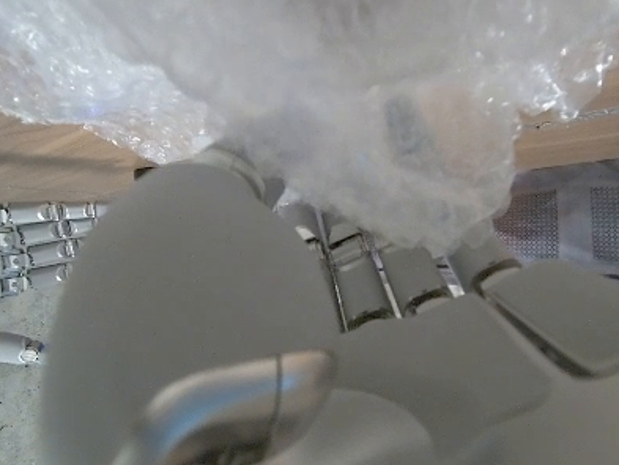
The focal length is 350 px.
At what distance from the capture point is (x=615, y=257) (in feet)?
1.503

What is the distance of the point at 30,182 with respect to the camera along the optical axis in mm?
522

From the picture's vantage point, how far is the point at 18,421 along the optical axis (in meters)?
0.731

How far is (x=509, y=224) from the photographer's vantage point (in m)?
0.535

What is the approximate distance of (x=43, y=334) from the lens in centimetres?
76.8

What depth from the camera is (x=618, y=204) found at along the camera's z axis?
468mm

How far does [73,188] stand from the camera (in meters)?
0.587

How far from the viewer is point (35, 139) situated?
12.91 inches

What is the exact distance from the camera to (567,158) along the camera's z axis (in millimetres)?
477
